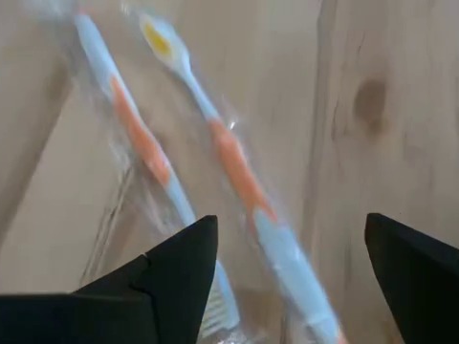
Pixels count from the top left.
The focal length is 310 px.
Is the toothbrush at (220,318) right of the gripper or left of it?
left

